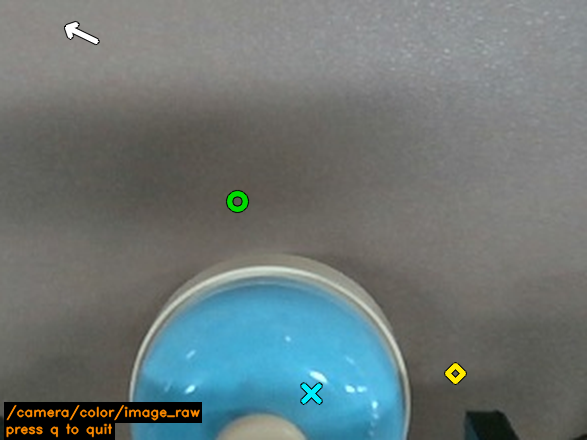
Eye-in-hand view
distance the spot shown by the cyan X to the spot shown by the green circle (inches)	2.0
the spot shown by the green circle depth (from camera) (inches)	7.2
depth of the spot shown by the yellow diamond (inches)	7.4
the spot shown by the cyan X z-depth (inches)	6.0
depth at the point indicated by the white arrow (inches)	7.0
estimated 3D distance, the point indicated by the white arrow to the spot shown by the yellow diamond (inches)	4.8
